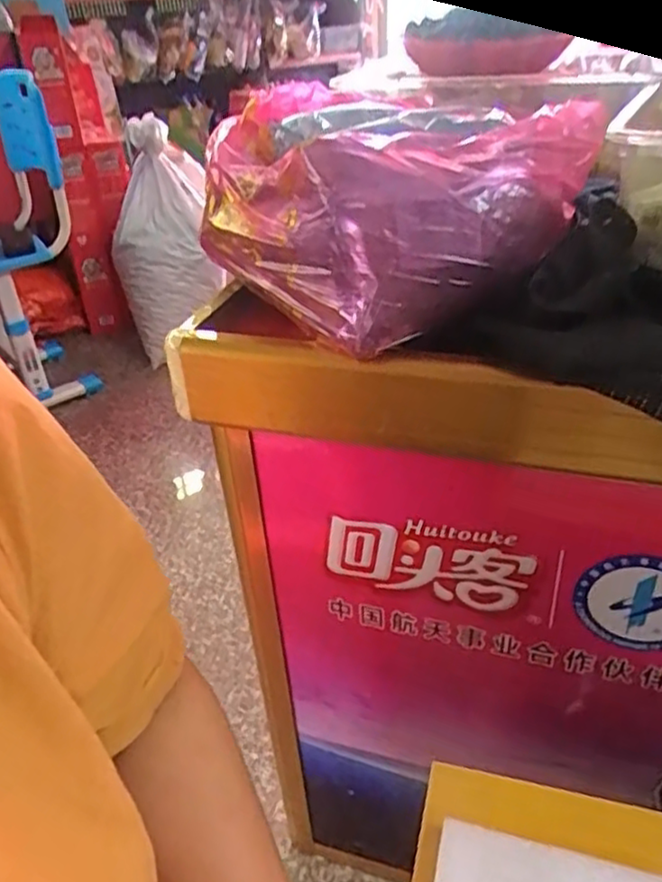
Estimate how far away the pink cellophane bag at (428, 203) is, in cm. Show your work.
Opposite edges: (206, 144), (603, 144)
Physical size ~ 28.6 cm
Size in pixels = 603 - 206 = 397 px
Focal length ~ 690 px
Distance from the camera = focal length * physical size / size in pixels = 690 * 28.6 / 397 = 49.7 cm
